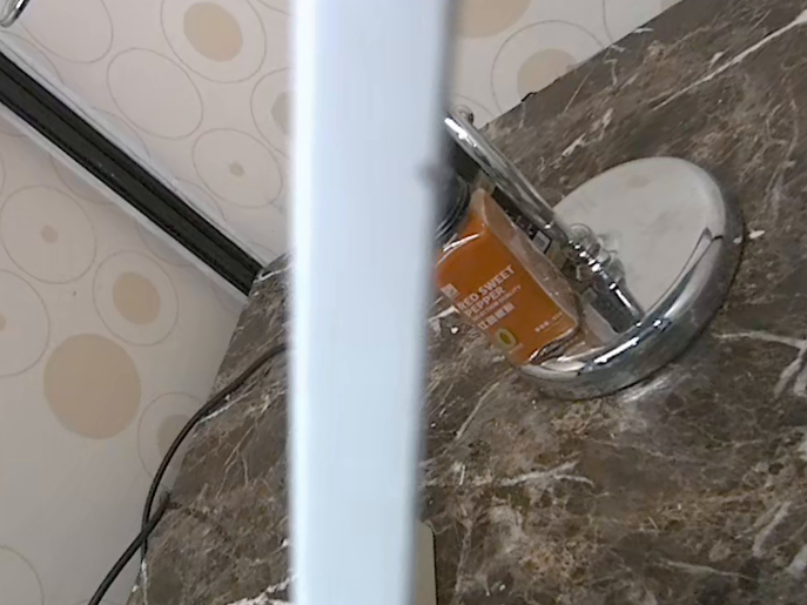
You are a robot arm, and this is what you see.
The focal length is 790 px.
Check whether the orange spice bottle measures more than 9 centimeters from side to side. no
